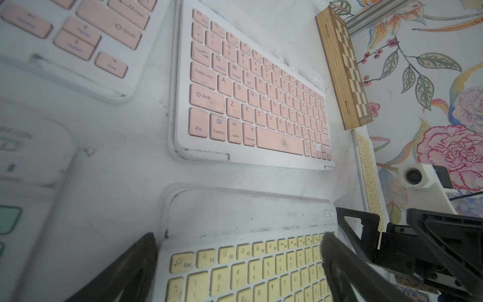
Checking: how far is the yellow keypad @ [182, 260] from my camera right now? 9.8 cm
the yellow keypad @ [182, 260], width 1.3 cm
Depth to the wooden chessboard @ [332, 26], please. 34.5 cm
